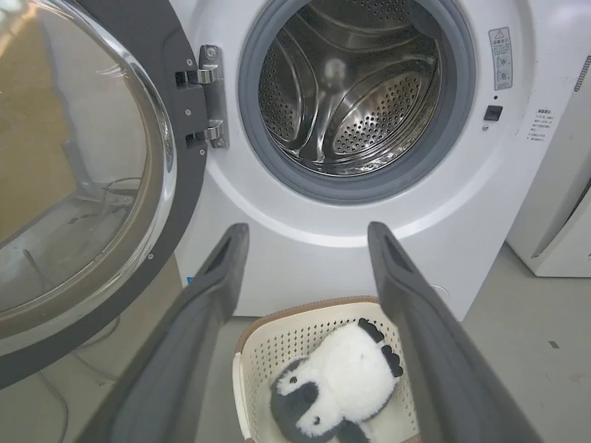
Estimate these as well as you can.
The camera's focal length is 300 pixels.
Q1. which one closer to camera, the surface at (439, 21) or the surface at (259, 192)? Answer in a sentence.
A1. Of the surface at (439, 21) and the surface at (259, 192), nearest the camera position is the surface at (439, 21).

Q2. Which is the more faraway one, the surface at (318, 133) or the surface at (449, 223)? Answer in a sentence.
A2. Of the surface at (318, 133) and the surface at (449, 223), the one sitting further away is the surface at (318, 133).

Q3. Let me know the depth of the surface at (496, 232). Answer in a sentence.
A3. Relative to the camera, the surface at (496, 232) sits at a depth of 0.514 metres.

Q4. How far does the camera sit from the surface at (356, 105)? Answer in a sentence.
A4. As far as I can tell, the surface at (356, 105) is 0.774 metres from the camera.

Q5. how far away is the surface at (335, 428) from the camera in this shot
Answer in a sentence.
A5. The range from the camera to the surface at (335, 428) is 0.457 metres.

